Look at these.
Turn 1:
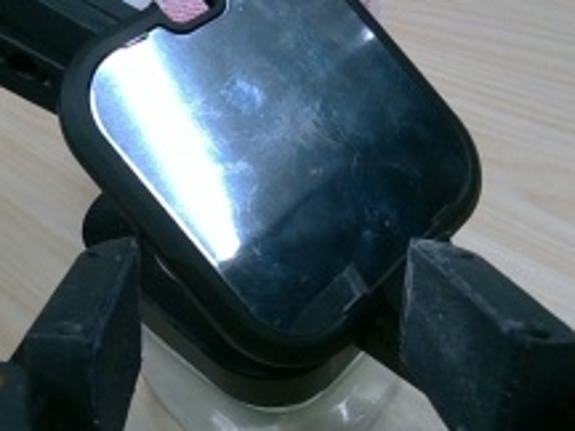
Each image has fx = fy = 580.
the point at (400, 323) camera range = 4.0 inches.
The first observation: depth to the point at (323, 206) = 4.8 inches.
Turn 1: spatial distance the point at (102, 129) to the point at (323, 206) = 1.9 inches.
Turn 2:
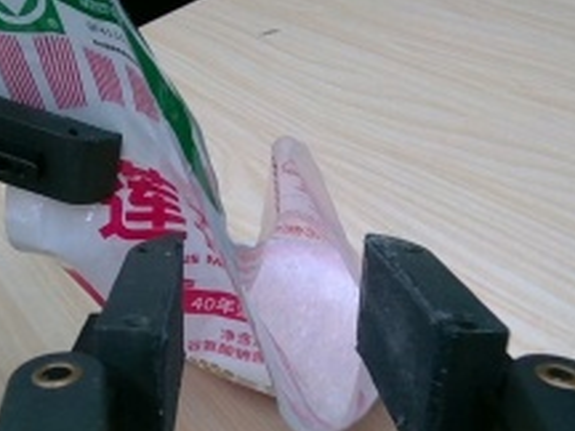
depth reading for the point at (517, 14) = 17.6 inches.
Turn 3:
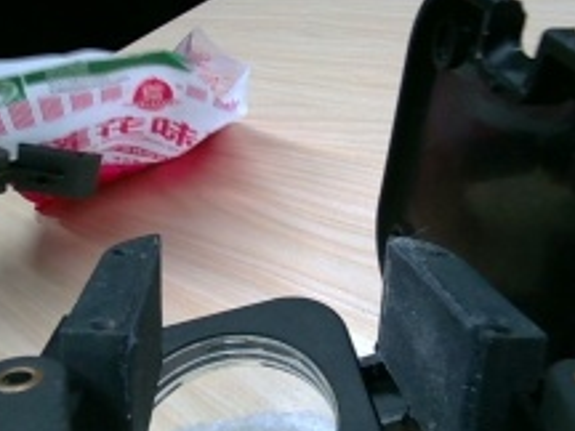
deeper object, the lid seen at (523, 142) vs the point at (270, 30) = The point at (270, 30).
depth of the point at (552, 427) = 2.6 inches.
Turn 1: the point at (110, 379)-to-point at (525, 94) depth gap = 9.2 inches.
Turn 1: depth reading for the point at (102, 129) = 4.3 inches.
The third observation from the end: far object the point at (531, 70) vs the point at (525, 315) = The point at (531, 70).
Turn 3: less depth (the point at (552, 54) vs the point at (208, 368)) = The point at (552, 54).
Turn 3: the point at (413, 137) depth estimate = 5.3 inches.
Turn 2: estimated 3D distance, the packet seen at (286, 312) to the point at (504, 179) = 6.2 inches.
